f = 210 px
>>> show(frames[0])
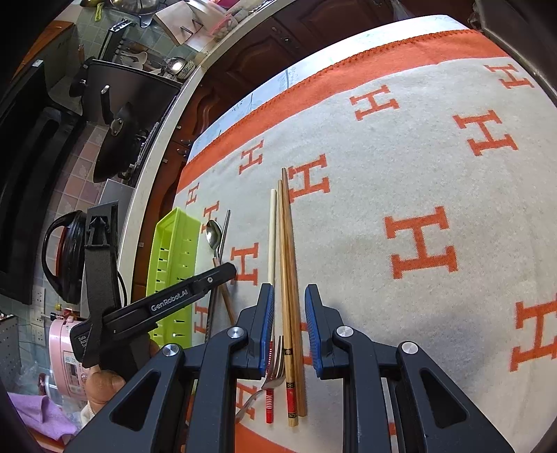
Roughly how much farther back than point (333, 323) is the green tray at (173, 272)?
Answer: 0.183 m
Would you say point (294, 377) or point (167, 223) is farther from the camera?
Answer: point (167, 223)
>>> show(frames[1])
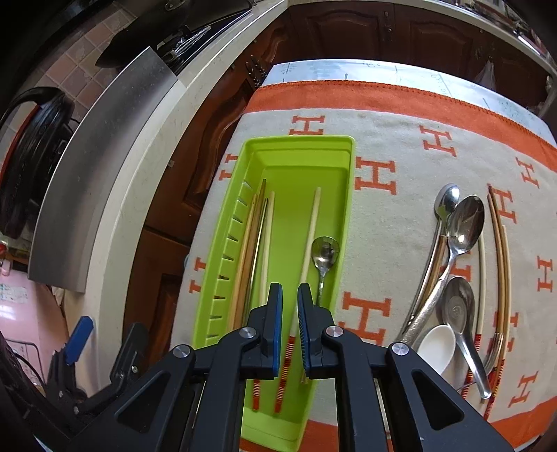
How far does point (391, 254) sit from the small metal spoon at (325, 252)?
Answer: 0.064 m
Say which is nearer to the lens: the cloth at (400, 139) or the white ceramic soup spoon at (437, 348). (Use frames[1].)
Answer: the white ceramic soup spoon
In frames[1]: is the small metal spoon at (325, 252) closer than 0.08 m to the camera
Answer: nope
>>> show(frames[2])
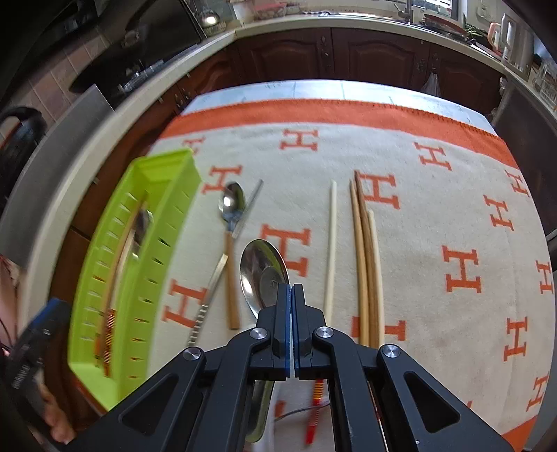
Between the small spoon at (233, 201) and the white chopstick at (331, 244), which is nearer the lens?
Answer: the white chopstick
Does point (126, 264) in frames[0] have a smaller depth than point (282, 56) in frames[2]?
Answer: yep
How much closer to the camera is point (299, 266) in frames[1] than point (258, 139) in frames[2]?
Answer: 0.058 m
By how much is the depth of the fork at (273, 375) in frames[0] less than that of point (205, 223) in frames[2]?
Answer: 0.055 m
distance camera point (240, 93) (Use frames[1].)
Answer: 0.356 m
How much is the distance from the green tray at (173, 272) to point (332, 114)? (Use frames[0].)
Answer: 0.288 m
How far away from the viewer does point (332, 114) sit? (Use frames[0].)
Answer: 0.203 m
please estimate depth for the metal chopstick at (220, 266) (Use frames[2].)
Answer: 0.192 m
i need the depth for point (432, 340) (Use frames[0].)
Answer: 0.101 m
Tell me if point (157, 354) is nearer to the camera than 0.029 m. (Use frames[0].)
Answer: nope
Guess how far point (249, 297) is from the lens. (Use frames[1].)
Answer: 0.208 m
